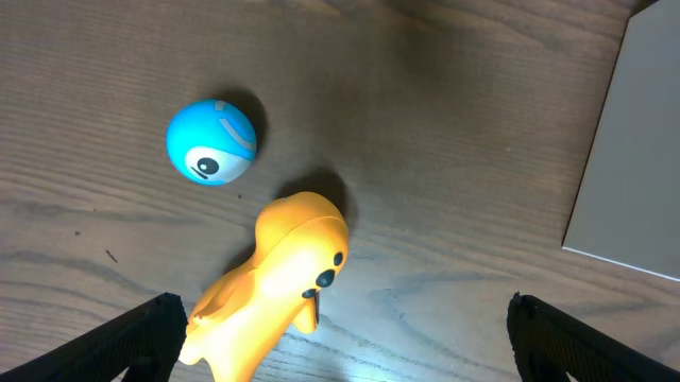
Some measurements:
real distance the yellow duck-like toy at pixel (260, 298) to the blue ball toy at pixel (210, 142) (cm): 10.1
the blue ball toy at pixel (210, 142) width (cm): 5.5
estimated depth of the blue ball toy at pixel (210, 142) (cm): 21.6
